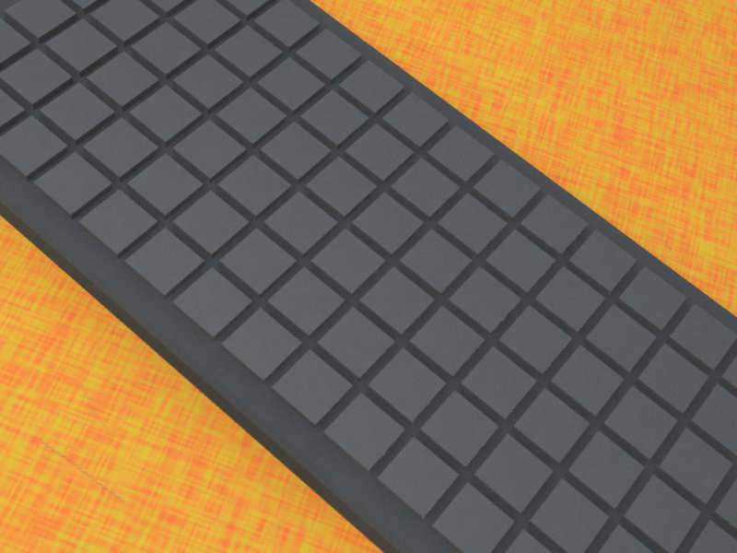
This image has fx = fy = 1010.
What's the range from the camera to the spot at <56, 242>, in cm? A rough figure will do. Digits only.
29

Compute the depth of the keyboard at <369, 279> in camera coordinates. Report lengths in cm. A rough figure will do. Digits only.
30

What's the length of the vector from the spot at <348, 331> to the keyboard at <369, 279>, in cm? A rough figure will do. Digits only.
2

